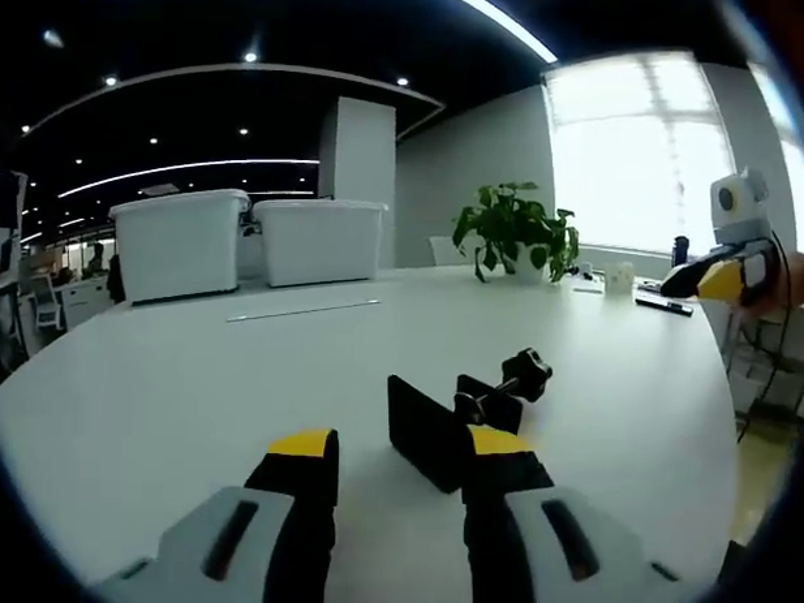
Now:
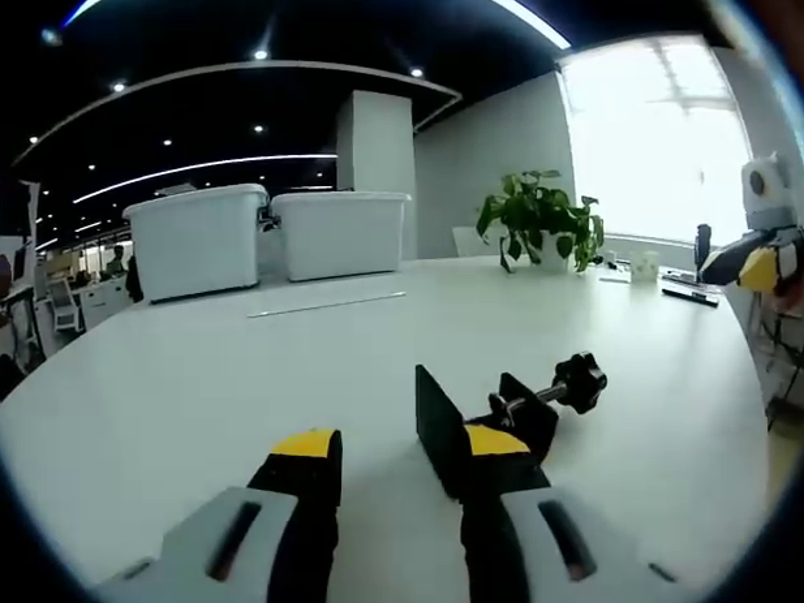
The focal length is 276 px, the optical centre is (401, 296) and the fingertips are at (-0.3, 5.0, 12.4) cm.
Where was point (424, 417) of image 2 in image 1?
[398, 423]
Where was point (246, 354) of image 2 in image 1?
[228, 357]
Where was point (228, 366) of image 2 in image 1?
[211, 368]
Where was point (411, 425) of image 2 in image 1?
[384, 431]
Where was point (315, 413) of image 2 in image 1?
[297, 414]
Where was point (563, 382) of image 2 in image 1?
[515, 376]
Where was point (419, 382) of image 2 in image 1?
[393, 391]
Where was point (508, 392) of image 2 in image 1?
[469, 390]
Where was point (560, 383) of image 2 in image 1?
[512, 378]
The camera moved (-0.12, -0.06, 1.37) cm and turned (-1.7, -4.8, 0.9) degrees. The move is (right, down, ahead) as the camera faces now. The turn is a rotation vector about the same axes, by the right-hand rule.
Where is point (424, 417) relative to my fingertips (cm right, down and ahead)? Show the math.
Same point in image 1: (398, 423)
Lens distortion: small
Corrected for the turn = (398, 423) rotated by (1.7, 4.8, -0.9) degrees = (423, 413)
Shift in y = 413 − 417 = -4 px, too small to triangulate
Estimated depth ≈ 13.2 cm
Right of the camera ≈ 1.2 cm
Down from the camera ≈ 6.2 cm
Offset = (right, down, depth) − fingertips = (1.2, 6.2, 13.2) − (-0.3, 5.0, 12.4) = (1.5, 1.2, 0.8) cm
Would the fingertips close on that exact spot? maybe
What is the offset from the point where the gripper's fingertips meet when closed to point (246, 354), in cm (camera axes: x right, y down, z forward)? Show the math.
Same point in image 1: (228, 357)
Lens distortion: too large to triangulate
Estimated depth ≈ 26.7 cm
Right of the camera ≈ -17.1 cm
Down from the camera ≈ 6.4 cm
Offset = (right, down, depth) − fingertips = (-17.1, 6.4, 26.7) − (-0.3, 5.0, 12.4) = (-16.8, 1.4, 14.3) cm
Would the fingertips close on that exact spot? no
